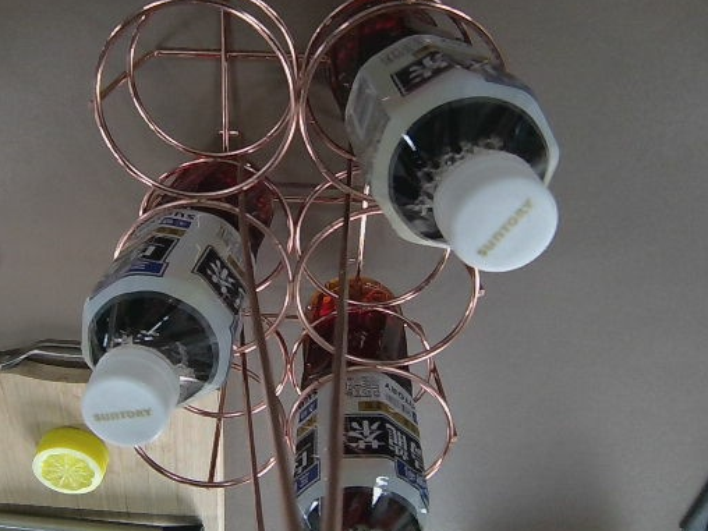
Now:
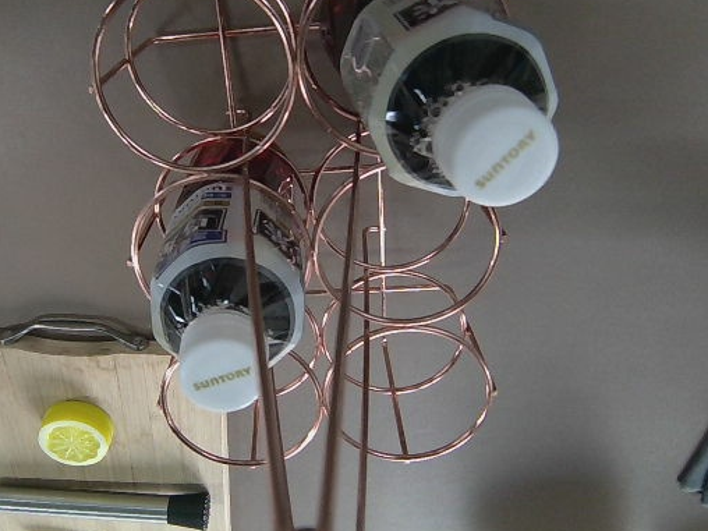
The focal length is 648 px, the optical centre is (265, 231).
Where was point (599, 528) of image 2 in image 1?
out of view
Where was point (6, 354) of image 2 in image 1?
[3, 379]
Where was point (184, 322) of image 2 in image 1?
moved
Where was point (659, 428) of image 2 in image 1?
[662, 472]
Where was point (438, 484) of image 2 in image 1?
[436, 522]
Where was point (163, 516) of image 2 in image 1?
out of view
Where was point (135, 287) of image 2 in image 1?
hidden
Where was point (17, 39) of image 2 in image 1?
[27, 68]
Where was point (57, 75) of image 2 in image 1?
[66, 104]
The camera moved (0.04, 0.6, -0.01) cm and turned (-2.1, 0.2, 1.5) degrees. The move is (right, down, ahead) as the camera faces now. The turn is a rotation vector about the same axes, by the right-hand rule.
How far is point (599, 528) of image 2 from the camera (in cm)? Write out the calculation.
In image 1: out of view, so can't triangulate
Depth ≈ 63.0 cm
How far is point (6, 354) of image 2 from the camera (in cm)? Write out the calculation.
In image 1: (3, 379)
Lens distortion: small
Without the rotation = (3, 379) rotated by (2.1, -0.2, -1.5) degrees = (6, 361)
Shift in y = 361 - 354 = 7 px, too small to triangulate
Depth ≈ 52.5 cm
